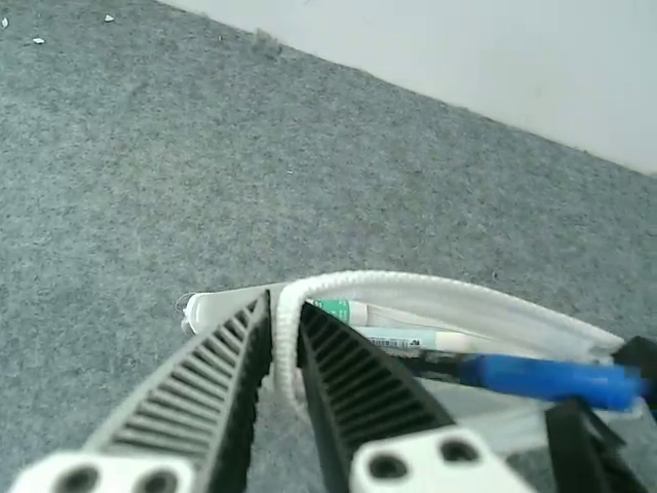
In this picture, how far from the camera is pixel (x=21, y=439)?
255 mm

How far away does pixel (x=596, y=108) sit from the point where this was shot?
405 mm

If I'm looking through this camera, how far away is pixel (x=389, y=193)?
357 mm

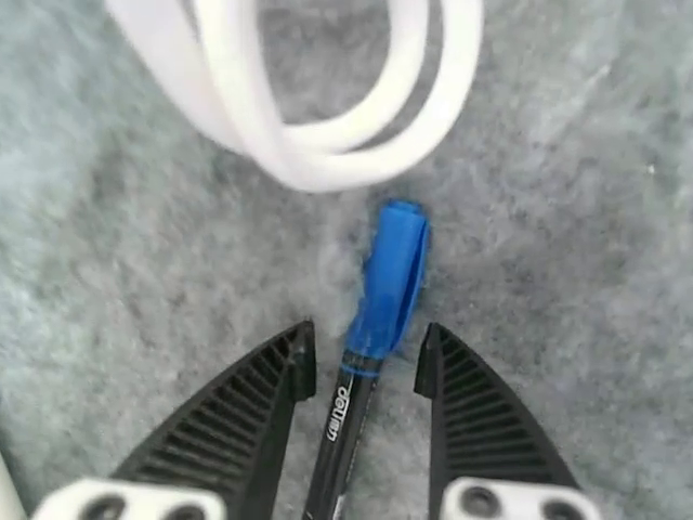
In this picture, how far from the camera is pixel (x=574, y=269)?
128 mm

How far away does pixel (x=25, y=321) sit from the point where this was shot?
150 mm

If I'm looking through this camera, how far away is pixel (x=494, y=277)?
131 mm

